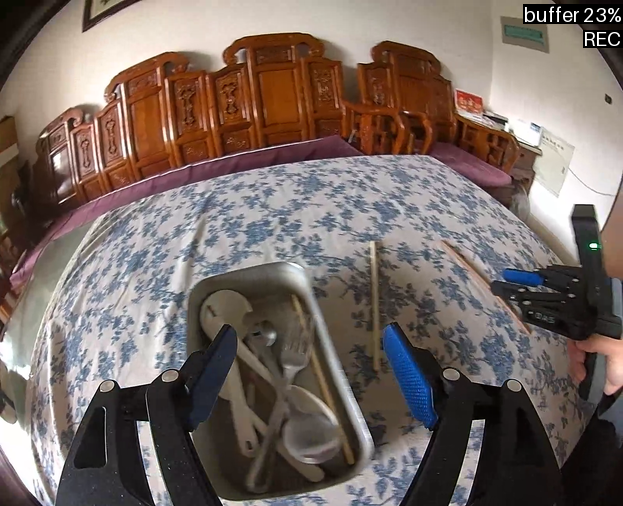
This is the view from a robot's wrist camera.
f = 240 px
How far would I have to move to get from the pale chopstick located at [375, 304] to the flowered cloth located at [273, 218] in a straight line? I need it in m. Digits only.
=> 0.233
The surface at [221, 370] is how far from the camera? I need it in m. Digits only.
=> 0.089
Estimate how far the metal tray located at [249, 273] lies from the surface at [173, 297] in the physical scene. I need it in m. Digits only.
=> 0.130
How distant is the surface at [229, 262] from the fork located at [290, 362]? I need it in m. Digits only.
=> 0.179
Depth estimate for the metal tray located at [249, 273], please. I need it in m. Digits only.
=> 0.247
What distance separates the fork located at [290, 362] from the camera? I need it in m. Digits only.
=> 0.220
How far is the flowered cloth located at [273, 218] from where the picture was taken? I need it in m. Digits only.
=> 0.405
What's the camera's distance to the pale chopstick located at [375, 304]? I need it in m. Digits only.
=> 0.268
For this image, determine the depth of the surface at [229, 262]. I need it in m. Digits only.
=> 0.331
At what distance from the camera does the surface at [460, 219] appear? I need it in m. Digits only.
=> 0.401
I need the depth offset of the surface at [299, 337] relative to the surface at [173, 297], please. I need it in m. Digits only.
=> -0.041
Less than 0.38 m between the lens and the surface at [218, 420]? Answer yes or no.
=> Yes.
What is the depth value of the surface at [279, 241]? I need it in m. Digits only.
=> 0.360
